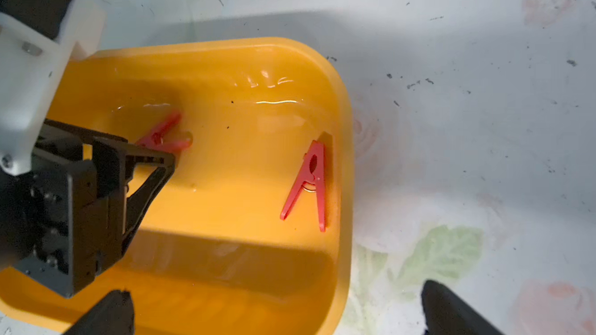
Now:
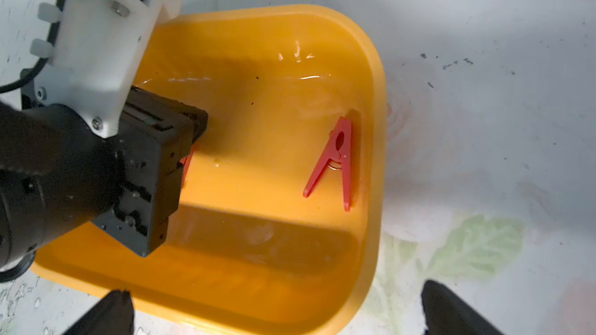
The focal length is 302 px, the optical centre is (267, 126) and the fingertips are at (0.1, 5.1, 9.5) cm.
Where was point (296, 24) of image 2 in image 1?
[265, 54]
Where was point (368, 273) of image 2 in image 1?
[343, 289]
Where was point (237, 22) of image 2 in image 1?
[208, 53]
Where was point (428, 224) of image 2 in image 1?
[397, 235]
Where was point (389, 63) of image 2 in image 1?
[357, 84]
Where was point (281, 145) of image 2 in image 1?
[257, 168]
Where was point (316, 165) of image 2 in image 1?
[292, 188]
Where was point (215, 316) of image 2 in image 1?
out of view
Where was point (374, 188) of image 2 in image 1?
[345, 207]
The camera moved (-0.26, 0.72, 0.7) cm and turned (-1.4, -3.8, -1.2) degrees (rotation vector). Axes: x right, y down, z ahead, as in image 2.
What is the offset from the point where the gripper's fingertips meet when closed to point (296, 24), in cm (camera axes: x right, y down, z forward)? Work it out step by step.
Match in image 1: (265, 54)
Lens distortion: small, but non-square pixels can throw off triangulation
Depth: about 18.9 cm
Right of the camera: about 1.8 cm
Down from the camera: about -6.0 cm
Offset = (right, down, depth) - fingertips = (1.8, -6.0, 18.9) - (0.1, 5.1, 9.5) = (1.7, -11.1, 9.4) cm
Between the fingers? no
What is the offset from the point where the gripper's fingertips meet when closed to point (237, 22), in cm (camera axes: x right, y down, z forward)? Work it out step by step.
Match in image 1: (208, 53)
Lens distortion: small, but non-square pixels can throw off triangulation
Depth: about 20.1 cm
Right of the camera: about -2.0 cm
Down from the camera: about -6.5 cm
Offset = (right, down, depth) - fingertips = (-2.0, -6.5, 20.1) - (0.1, 5.1, 9.5) = (-2.1, -11.6, 10.6) cm
Between the fingers? no
